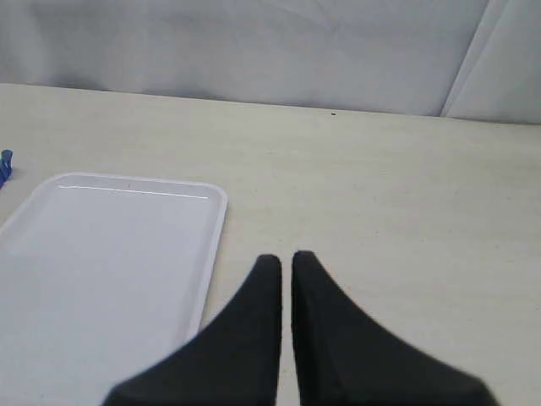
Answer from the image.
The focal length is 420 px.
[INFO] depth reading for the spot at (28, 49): 0.667 m
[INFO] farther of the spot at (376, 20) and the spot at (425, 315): the spot at (376, 20)
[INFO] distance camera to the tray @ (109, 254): 0.386 m
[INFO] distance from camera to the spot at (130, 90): 0.694 m
